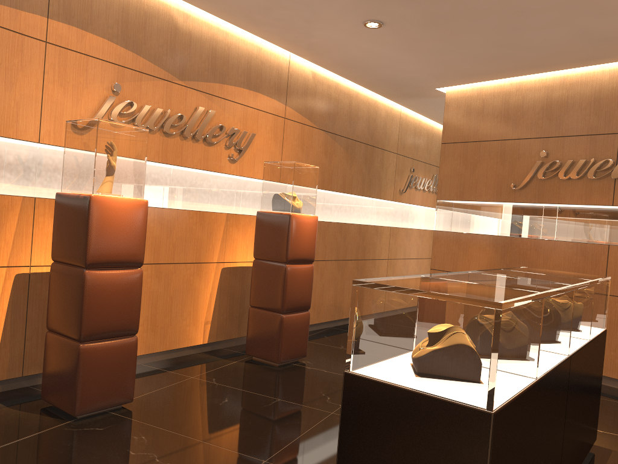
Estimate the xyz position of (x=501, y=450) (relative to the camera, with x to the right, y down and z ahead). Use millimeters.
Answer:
(685, 777, 1907)

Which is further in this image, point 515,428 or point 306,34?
point 306,34

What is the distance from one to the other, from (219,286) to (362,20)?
2.95 metres

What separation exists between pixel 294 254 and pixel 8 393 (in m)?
2.62

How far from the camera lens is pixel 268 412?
397 centimetres

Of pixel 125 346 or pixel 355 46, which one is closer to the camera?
pixel 125 346

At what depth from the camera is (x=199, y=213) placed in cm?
527

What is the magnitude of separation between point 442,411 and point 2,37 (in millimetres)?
3726

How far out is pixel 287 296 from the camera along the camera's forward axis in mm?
5182

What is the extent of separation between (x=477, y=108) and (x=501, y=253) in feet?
6.04

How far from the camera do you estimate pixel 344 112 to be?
716cm

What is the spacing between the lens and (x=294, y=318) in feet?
17.4

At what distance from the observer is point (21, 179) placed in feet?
12.8

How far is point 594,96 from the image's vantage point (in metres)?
5.69

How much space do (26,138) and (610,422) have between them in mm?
5083

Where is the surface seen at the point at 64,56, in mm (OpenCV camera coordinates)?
(-1862, -1334, 4072)

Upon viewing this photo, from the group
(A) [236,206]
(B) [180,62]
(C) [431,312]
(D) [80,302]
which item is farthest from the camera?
(A) [236,206]

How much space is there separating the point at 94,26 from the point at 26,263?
1.92m

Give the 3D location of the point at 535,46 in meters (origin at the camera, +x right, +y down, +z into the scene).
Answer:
(2.20, -1.80, 5.20)

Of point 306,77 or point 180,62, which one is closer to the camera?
point 180,62

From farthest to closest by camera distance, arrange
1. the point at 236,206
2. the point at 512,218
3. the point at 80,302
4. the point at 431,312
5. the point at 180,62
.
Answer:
the point at 512,218 → the point at 236,206 → the point at 180,62 → the point at 80,302 → the point at 431,312

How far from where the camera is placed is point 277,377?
4.85m

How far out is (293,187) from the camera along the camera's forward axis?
5.18m
